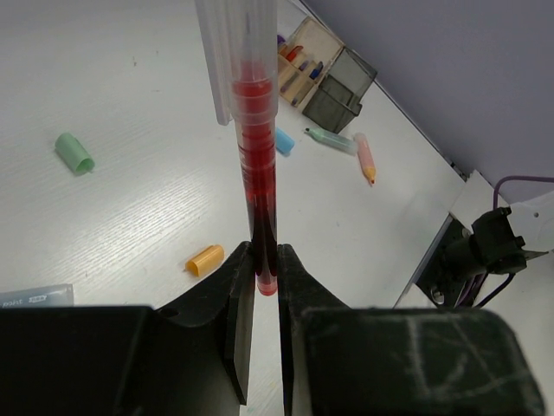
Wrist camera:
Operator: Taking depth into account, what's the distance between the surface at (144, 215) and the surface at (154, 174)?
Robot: I'd say 56 mm.
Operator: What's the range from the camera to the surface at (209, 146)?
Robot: The depth is 462 mm.
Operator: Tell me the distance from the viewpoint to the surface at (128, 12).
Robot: That's 498 mm.
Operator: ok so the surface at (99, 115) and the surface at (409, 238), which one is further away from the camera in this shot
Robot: the surface at (409, 238)
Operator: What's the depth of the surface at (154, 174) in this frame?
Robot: That's 408 mm.
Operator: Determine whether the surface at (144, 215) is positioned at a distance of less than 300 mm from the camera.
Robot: No
